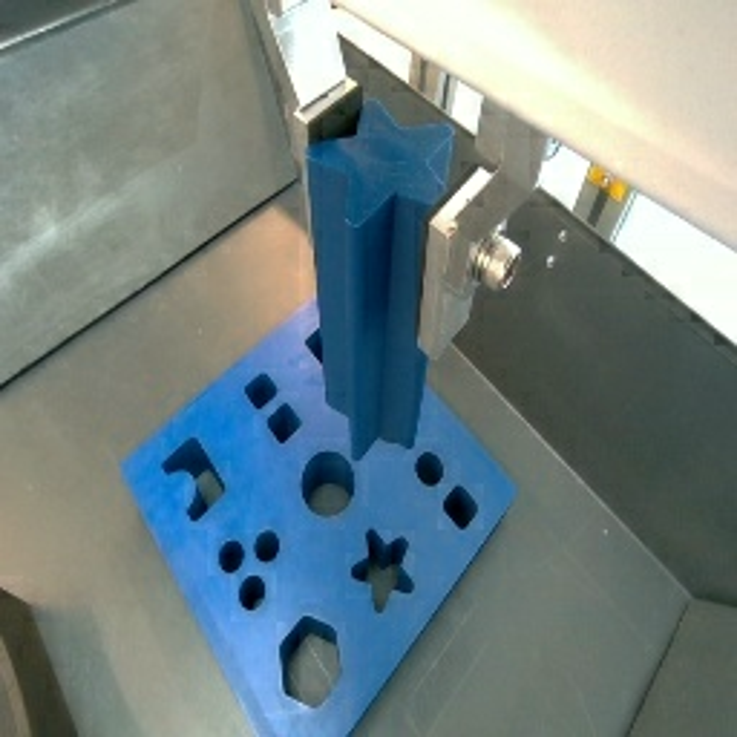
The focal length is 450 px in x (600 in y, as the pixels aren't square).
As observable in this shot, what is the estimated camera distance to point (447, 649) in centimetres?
35.2

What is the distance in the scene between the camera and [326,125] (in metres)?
0.12

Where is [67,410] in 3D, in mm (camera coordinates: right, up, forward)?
(-285, -31, 433)

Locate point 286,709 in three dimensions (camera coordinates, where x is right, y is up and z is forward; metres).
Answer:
(-0.048, -0.166, 0.289)

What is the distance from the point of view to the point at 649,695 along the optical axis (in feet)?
1.10

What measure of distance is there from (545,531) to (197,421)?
0.31m

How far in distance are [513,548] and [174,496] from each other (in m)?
0.28

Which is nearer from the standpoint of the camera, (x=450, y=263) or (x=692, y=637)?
(x=450, y=263)

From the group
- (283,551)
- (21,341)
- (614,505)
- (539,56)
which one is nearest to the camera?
(539,56)

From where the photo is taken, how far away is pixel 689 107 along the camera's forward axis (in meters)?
0.06

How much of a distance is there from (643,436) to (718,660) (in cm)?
12.8

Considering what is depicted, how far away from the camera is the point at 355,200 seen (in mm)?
114

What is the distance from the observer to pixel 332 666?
1.129ft

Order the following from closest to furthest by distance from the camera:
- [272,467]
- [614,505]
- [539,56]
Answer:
[539,56] < [272,467] < [614,505]

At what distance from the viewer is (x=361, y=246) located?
0.12 meters

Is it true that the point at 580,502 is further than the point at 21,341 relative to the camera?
No

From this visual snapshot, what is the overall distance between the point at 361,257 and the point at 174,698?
329 mm

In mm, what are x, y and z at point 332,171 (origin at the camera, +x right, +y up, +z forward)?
(-7, 39, 119)

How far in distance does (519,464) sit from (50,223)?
0.49m

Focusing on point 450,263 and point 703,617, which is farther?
point 703,617

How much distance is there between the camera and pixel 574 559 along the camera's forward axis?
385mm

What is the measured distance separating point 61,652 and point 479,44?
0.42m

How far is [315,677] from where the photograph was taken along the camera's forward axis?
1.119 feet
